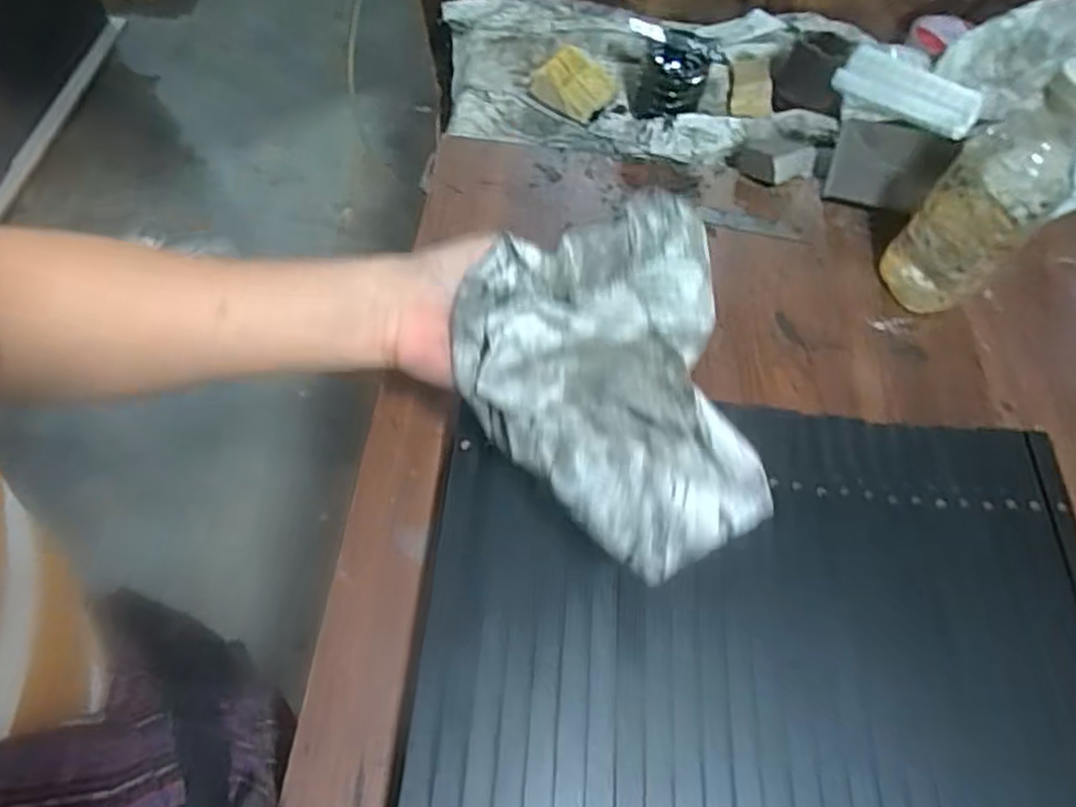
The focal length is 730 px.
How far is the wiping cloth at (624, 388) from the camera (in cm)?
37.3
